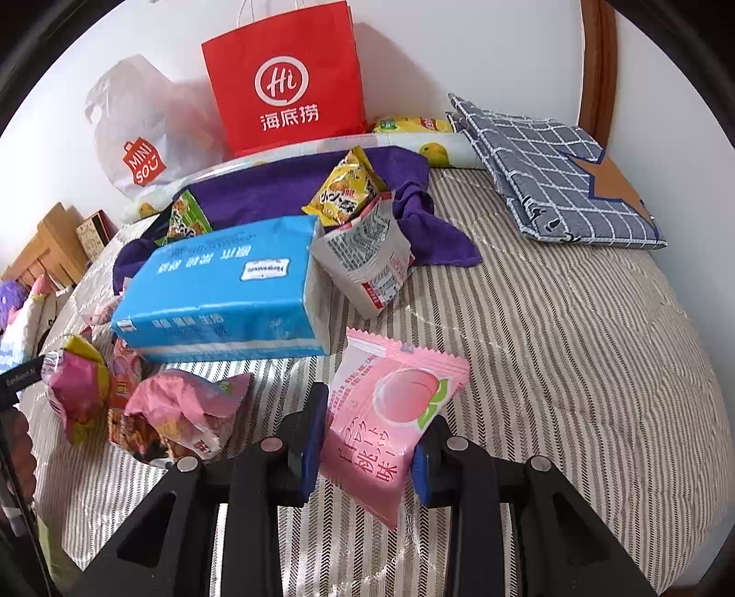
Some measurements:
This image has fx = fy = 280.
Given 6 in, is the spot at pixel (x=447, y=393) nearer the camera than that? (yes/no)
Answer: Yes.
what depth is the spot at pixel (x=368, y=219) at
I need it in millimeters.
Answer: ~168 mm.
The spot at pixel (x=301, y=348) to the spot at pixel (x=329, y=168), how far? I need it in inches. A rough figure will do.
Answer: ~11 in.
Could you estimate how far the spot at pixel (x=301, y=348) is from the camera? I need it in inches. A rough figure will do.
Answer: ~7 in.
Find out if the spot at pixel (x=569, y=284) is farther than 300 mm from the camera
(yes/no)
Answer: No.
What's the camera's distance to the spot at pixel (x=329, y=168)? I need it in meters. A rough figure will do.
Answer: ~0.34 m.
